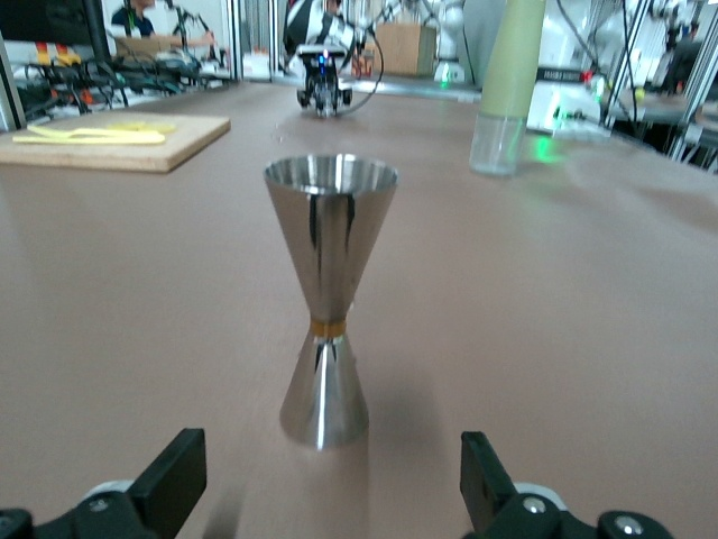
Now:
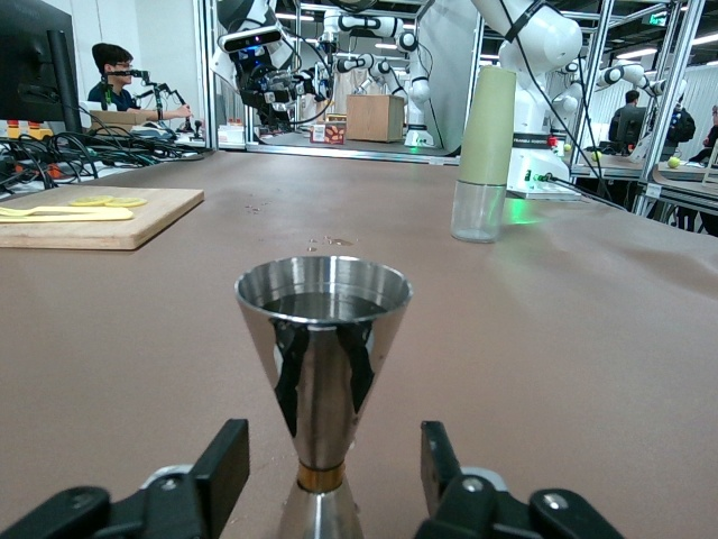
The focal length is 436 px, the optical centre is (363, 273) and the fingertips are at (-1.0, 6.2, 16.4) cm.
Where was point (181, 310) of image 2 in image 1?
[212, 223]
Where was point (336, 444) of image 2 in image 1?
[338, 298]
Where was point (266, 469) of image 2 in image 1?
[286, 343]
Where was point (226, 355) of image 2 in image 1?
[252, 261]
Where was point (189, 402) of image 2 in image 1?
[221, 295]
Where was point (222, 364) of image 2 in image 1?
[249, 267]
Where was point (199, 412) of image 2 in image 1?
[230, 303]
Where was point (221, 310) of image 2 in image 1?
[248, 224]
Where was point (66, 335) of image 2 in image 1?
[114, 240]
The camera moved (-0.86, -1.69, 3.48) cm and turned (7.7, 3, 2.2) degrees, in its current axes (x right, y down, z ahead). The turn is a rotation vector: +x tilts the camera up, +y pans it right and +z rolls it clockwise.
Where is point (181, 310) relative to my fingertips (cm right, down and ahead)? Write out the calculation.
In image 1: (212, 223)
Lens distortion: small
Corrected for the turn = (212, 223) rotated by (-7.7, -3, -2.2) degrees = (186, 288)
Parallax in y = 288 − 310 = -22 px
Pixels from centre = 288 − 273 = 15 px
Depth = (focal length × move down − pixels from centre × move ahead) / parallax = (436 × (-1.69) − 15 × 3.48) / (-22) = (-736.84 − 52.2) / (-22) = -789.04 / (-22) = 35.9 cm
Right of the camera = (x − centre x) × depth / focal length = (181 − 363) × 35.9 / 436 = -15.0 cm
Down from the camera = (y − centre y) × depth / focal length = (310 − 273) × 35.9 / 436 = 3.0 cm
From the fingertips = (right, down, depth) − fingertips = (-15.0, 3.0, 35.9) − (-1.0, 6.2, 16.4) = (-14.0, -3.2, 19.5) cm
If I closed now, would that point be between the fingertips? no
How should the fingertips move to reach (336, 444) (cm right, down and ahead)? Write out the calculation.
In image 1: (338, 298)
Lens distortion: small
Corrected for the turn = (338, 298) rotated by (-7.7, -3, -2.2) degrees = (316, 359)
Parallax in y = 359 − 444 = -85 px
Pixels from centre = 359 − 273 = 86 px
Depth = (focal length × move down − pixels from centre × move ahead) / parallax = (436 × (-1.69) − 86 × 3.48) / (-85) = (-736.84 − 299.28) / (-85) = -1036.12 / (-85) = 12.2 cm
Right of the camera = (x − centre x) × depth / focal length = (336 − 363) × 12.2 / 436 = -0.8 cm
Down from the camera = (y − centre y) × depth / focal length = (444 − 273) × 12.2 / 436 = 4.8 cm
From the fingertips = (right, down, depth) − fingertips = (-0.8, 4.8, 12.2) − (-1.0, 6.2, 16.4) = (0.2, -1.4, -4.2) cm
If I closed now, would that point be between the fingertips? maybe
